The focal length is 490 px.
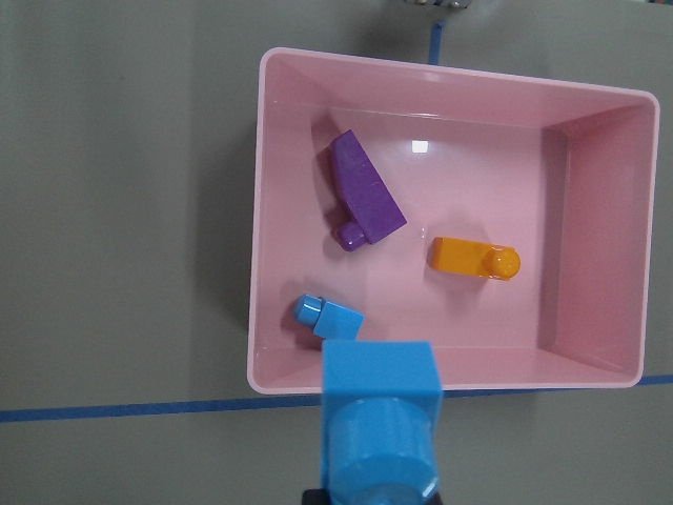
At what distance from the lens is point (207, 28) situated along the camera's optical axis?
0.43 m

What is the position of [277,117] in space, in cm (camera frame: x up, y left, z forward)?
(12.3, 5.4, 43.7)

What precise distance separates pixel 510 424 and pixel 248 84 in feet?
1.36

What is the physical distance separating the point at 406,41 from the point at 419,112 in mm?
69

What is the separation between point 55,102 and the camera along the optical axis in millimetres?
405

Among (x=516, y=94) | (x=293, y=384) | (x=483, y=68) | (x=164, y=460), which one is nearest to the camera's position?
(x=293, y=384)

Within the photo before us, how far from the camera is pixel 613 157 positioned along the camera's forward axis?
0.44 meters

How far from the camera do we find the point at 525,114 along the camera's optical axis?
44.8 centimetres

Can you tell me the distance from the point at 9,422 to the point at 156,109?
290 millimetres

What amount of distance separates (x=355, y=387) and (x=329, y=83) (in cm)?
30.6

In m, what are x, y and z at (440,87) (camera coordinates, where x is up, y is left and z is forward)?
(0.135, -0.083, 0.395)

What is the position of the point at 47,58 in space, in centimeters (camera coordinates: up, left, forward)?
(16.3, 23.9, 40.3)

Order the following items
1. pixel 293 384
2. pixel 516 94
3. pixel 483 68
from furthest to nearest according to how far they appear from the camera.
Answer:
pixel 483 68 → pixel 516 94 → pixel 293 384

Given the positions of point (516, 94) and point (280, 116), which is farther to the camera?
point (280, 116)

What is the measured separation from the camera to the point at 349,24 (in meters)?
0.45

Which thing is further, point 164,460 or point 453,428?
point 453,428

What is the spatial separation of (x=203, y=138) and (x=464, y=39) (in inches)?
10.43

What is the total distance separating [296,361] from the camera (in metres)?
0.41

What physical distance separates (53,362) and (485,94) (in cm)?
42.6

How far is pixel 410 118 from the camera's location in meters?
0.46

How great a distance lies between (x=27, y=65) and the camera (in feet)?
1.31

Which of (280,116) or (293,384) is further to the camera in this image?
(280,116)

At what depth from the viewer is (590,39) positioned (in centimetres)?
49.8
